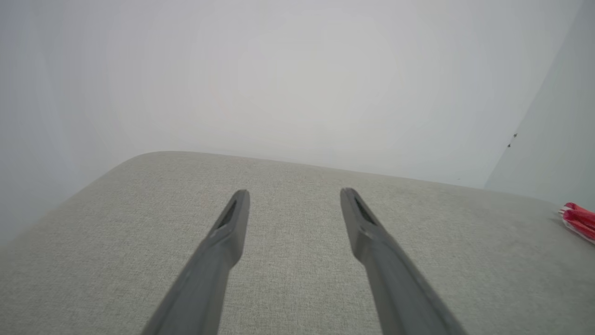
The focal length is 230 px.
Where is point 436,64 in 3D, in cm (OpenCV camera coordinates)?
(28.8, -20.3, 46.0)

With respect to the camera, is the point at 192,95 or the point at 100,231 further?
the point at 192,95

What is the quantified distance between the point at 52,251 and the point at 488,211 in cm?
58.1

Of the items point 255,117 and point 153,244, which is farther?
point 255,117

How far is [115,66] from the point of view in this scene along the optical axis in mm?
465

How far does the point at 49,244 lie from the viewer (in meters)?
0.25

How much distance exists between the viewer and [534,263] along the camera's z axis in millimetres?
267

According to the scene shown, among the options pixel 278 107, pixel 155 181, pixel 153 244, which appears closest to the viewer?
pixel 153 244

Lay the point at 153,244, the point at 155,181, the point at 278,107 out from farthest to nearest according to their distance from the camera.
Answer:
1. the point at 278,107
2. the point at 155,181
3. the point at 153,244

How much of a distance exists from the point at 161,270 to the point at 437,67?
57.8 cm

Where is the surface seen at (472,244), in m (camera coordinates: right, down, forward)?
(0.224, 0.104, 0.284)

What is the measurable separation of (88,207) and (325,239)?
32.8cm

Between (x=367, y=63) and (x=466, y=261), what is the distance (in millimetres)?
380

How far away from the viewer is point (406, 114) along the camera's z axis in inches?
20.07

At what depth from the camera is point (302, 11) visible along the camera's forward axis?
1.378 ft

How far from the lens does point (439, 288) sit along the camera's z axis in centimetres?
23.4

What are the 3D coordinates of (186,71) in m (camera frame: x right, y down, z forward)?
(-0.231, -0.190, 0.470)

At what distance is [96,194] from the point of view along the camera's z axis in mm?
333

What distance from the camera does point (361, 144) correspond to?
546 millimetres

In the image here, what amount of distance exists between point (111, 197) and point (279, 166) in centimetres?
26.3

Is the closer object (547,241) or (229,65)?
(547,241)

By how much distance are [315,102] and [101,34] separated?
0.46 metres

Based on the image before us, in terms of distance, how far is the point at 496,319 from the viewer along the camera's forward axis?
0.697 ft
